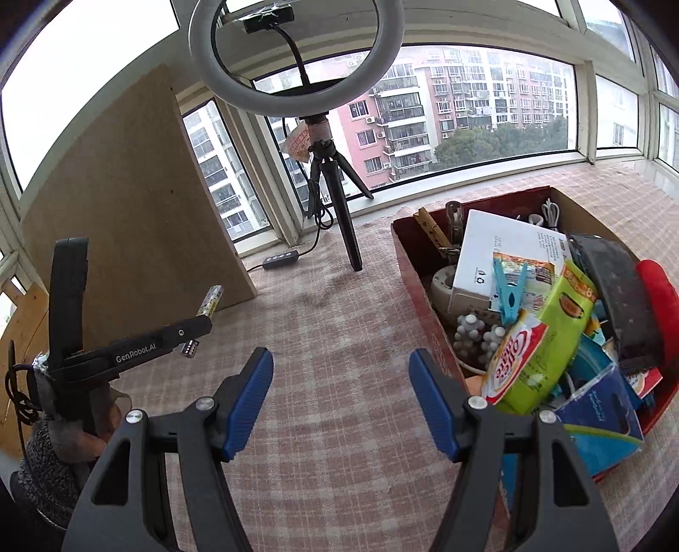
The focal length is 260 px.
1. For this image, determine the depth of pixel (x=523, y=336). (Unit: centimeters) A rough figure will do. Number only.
13
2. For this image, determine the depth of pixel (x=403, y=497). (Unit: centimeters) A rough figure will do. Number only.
16
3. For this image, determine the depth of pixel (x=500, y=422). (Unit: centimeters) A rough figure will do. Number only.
6
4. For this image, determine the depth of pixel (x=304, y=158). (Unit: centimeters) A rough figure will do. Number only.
32
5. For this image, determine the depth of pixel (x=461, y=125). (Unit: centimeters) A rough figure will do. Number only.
43
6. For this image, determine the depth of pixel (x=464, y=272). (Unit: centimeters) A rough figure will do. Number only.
19
